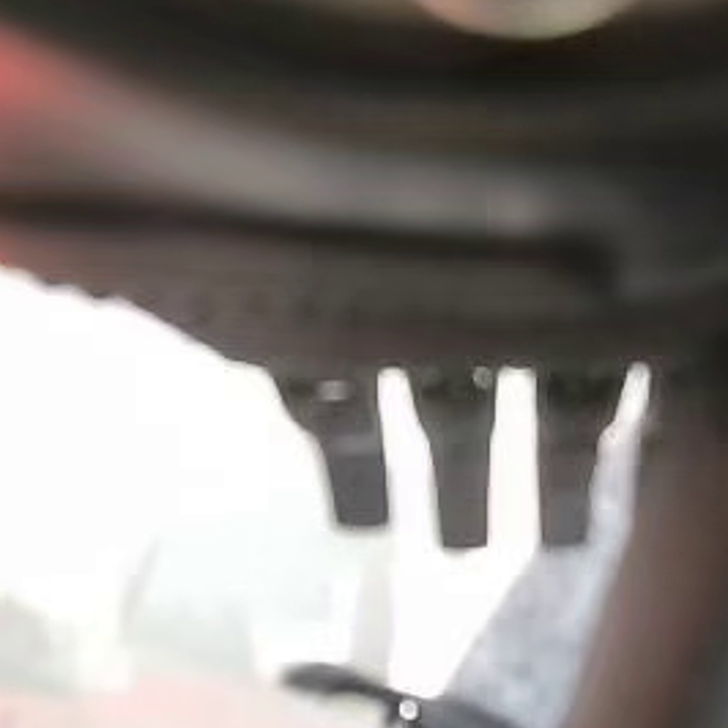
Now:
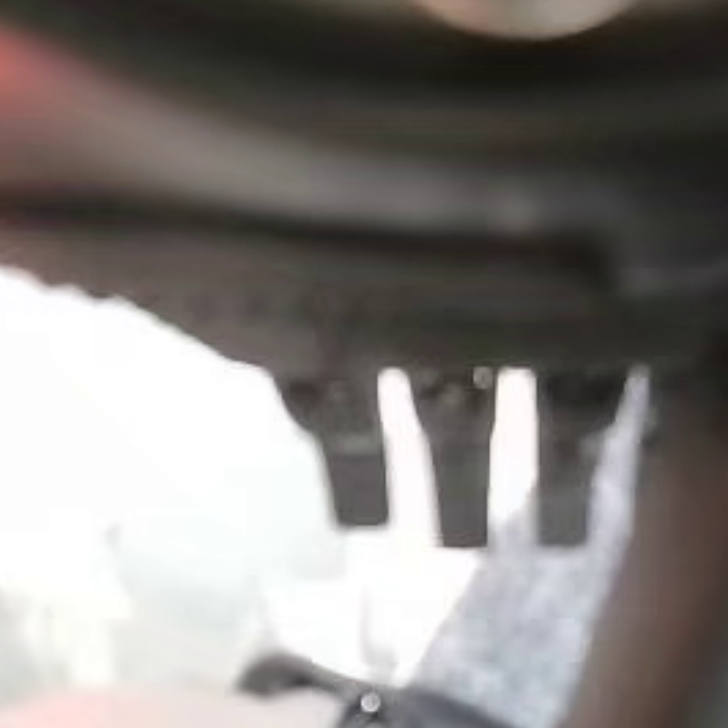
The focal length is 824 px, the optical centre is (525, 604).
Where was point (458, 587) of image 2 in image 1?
[492, 600]
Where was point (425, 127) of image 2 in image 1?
on the gripper
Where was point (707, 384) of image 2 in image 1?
on the gripper
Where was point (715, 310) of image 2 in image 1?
on the gripper
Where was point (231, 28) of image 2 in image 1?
on the gripper
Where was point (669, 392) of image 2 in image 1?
on the gripper
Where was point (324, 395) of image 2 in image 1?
on the gripper
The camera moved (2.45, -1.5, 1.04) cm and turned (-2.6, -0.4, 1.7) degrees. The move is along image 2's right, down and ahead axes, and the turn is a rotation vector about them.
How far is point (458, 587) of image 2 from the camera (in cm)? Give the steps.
Same point in image 1: (492, 600)
Lens distortion: small
Without the rotation = (492, 600) rotated by (2.6, 0.4, -1.7) degrees = (497, 563)
Parallax in x = 497 - 458 = 39 px
Pixels from centre = 497 - 525 = -28 px
Depth = (focal length * move right - pixels from centre * move ahead) / parallax = (824 * 2.45 - (-28) * 1.04) / 39 = (2018.8 - (-29.12)) / 39 = 2047.92 / 39 = 52.5 cm
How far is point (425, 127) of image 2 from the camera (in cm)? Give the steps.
Same point in image 1: it moves with the camera, so can't triangulate
Estimated depth ~ 4.5 cm
